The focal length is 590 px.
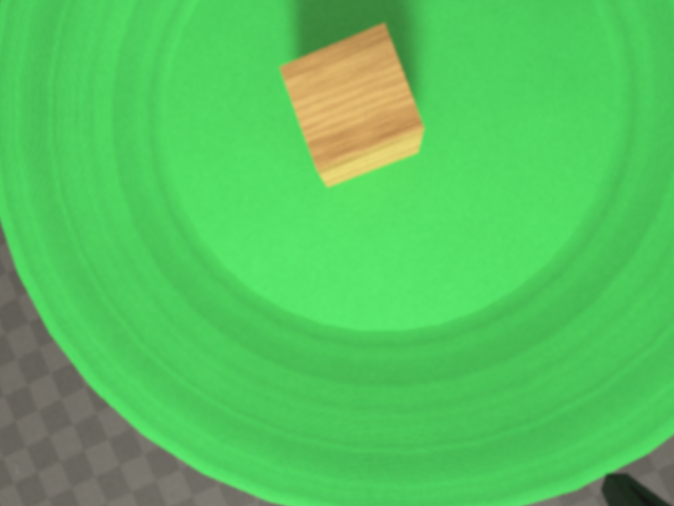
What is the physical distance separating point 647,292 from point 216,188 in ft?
0.47

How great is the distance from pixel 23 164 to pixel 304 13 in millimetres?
110

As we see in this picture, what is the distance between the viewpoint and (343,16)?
20.5cm

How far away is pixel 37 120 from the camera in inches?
7.74

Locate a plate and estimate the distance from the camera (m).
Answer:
[410, 273], 0.199 m

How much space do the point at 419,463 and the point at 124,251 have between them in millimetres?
120

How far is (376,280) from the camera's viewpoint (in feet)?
0.66

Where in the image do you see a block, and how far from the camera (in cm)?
(353, 105), 17.1 cm

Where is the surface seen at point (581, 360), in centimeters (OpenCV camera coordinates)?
(7.4, 3.3, 18.4)

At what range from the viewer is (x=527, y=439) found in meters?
0.18

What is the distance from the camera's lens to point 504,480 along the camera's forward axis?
176 mm

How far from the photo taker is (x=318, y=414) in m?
0.19

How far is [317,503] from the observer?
178 mm

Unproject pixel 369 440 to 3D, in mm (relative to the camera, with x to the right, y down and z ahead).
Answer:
(10, 60, 186)

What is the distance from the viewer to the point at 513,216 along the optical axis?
19.7cm

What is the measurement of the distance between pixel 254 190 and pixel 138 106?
0.170ft
